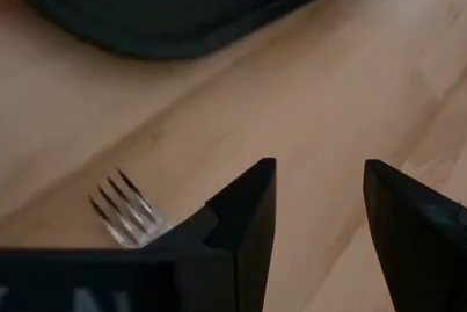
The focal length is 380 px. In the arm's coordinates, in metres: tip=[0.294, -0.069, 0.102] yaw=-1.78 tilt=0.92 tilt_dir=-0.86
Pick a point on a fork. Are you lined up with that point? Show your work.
Fork: pixel (137, 224)
Spot straight below the gripper: (165, 207)
Gap right in the image ≈ -0.013 m
Gap up in the image ≈ -0.009 m
Image right, in the arm's axes = (cos(yaw), sin(yaw)) = (cos(-1.78), sin(-1.78)) = (-0.208, -0.978)
Image up, in the arm's axes = (-sin(yaw), cos(yaw)) = (0.978, -0.208)
Move = gap right × image right + gap up × image up = -0.013 × (-0.208, -0.978) + (-0.009) × (0.978, -0.208) = (-0.006, 0.015) m
New position = tip + move = (0.294, -0.069) + (-0.006, 0.015) = (0.288, -0.054) m
Distance to move = √((-0.006)² + 0.015²) = 0.016 m
Lined up (within 0.02 m)? 0.016 < 0.02, so yes
